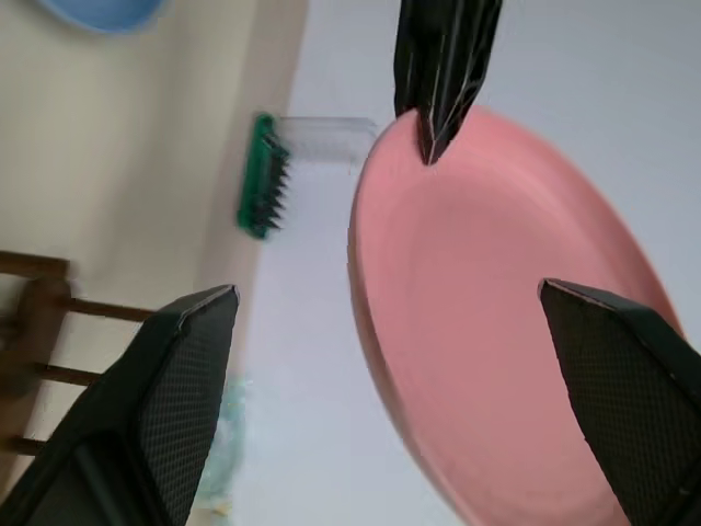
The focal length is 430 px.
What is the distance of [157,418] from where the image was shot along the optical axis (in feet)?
0.199

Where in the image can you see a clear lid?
[329, 140]

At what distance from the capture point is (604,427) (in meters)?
0.076

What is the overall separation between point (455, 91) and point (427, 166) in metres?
0.034

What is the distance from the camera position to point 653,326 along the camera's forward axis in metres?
0.072

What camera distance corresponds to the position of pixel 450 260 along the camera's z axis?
176 millimetres

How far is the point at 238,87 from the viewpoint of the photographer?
490mm

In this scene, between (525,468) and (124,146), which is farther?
(124,146)

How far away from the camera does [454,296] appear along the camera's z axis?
165 millimetres

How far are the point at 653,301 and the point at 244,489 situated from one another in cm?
54.9

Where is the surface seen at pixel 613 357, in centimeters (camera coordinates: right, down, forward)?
(4.7, 1.7, 7.5)

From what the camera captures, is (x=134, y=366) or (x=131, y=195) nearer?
(x=134, y=366)

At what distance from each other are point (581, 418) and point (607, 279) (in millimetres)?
157

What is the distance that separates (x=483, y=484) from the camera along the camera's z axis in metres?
0.132

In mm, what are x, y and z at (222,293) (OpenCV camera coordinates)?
(-26, 7, 92)

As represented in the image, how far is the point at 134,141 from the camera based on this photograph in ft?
1.021

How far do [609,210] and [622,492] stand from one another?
0.182 meters

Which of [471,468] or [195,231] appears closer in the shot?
[471,468]
